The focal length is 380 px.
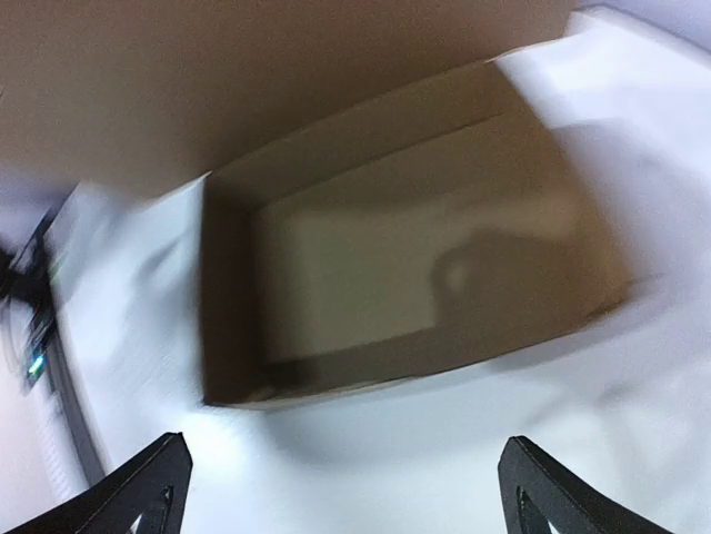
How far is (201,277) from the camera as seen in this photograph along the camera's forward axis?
10.07 inches

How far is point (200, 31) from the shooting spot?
0.496 ft

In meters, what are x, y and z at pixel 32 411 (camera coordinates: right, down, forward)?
(-0.457, 0.209, 0.397)

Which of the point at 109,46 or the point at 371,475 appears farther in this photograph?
the point at 371,475

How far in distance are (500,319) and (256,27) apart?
8.34 inches

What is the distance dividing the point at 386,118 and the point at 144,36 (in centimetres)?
16.7

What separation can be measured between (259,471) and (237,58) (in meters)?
0.27

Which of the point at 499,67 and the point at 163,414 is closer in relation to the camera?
the point at 499,67

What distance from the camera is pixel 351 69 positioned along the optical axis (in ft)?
0.66

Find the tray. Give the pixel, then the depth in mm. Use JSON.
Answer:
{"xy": [422, 256], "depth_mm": 252}

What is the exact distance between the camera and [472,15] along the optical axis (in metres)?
0.17

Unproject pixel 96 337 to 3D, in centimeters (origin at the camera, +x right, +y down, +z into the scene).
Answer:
(-29.3, 8.2, 37.6)

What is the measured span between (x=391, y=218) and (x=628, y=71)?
250 millimetres

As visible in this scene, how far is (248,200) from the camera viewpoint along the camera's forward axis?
316mm

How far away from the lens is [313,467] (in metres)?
0.23

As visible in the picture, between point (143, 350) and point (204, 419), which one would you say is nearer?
point (204, 419)

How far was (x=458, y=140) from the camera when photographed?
0.27m

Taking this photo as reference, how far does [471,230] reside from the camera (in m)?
0.24
